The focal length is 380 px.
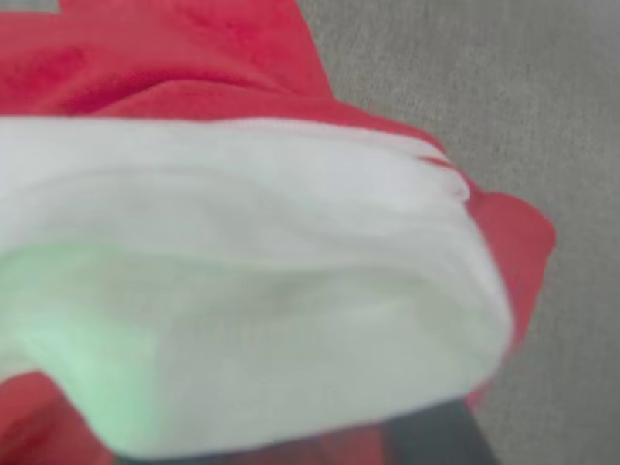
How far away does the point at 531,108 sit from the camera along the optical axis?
0.498 feet

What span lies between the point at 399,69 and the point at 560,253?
95 millimetres

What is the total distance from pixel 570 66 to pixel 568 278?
0.10 m

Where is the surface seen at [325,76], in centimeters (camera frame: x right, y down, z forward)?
(0.6, -5.8, 13.7)

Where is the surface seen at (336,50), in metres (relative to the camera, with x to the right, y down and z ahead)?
(0.010, -0.069, 0.139)

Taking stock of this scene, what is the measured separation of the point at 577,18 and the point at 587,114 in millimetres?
53

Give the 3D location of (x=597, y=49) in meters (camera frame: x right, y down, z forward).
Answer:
(0.136, -0.087, 0.167)

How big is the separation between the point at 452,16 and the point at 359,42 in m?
0.05

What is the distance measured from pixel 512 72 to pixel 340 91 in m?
0.08

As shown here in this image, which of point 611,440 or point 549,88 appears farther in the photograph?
point 549,88

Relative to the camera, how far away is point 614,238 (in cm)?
14.9

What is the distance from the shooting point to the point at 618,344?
14.1 centimetres

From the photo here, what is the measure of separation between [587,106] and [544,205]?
56 mm

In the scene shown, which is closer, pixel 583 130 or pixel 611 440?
pixel 611 440

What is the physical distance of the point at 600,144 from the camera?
0.513 feet

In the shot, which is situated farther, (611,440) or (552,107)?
(552,107)

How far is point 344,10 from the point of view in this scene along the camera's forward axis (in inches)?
5.66

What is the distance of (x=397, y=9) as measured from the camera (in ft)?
0.49

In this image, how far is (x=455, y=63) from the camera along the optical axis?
0.486ft

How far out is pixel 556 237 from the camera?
5.68 inches

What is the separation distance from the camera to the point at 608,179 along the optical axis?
15.4 cm
